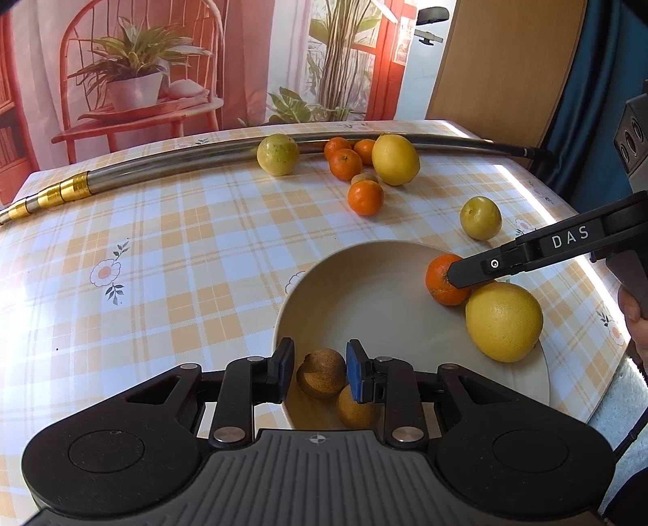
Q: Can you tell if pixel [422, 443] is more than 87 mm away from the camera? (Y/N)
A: N.
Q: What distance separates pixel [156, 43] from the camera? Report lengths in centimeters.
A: 45.3 cm or so.
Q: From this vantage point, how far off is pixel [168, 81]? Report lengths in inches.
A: Approximately 21.3 in.
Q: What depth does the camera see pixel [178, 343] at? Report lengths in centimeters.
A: The depth is 18.4 cm.
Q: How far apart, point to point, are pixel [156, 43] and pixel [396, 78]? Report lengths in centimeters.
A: My estimate is 63.5 cm.
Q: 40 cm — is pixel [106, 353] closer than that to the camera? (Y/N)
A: Y.
